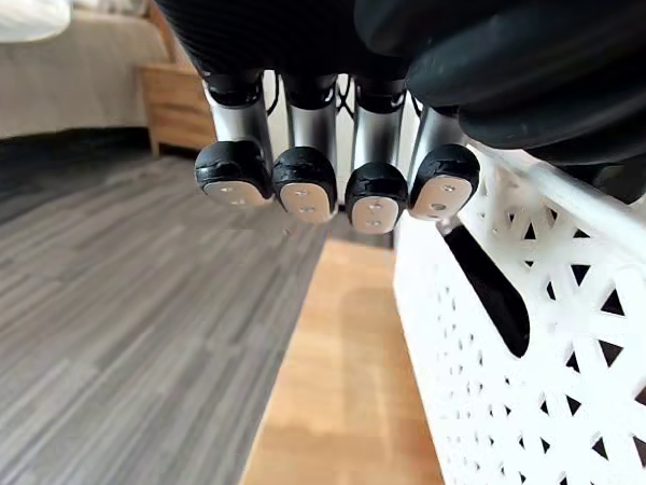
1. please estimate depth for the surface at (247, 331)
about 81.3 cm
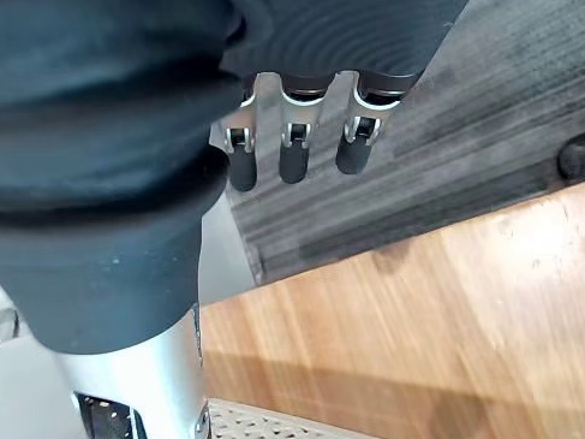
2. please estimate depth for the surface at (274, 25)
about 6.6 cm
